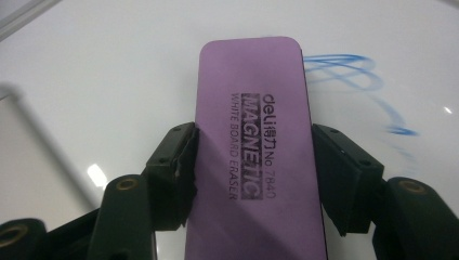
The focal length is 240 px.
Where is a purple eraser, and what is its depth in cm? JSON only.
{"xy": [256, 219], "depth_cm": 7.8}
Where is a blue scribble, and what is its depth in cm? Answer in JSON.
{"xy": [343, 67], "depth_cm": 14.0}
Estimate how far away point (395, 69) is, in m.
0.14
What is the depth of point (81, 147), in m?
0.14
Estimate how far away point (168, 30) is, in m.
0.17
